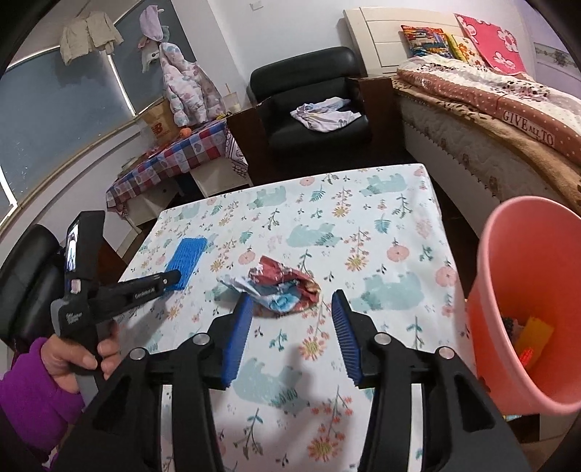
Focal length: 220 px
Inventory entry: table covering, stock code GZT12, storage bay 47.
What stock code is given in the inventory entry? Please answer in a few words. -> Stock code GZT12
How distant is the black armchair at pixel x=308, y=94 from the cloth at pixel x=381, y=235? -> 1.426m
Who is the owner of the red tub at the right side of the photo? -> The photo does not show who owns the red tub.
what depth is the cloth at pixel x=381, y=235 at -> 0.222m
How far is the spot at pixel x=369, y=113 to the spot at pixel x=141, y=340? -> 1.210m
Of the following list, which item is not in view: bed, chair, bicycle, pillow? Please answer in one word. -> Bicycle
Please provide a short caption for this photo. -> Crumpled cloths on a floral-covered table
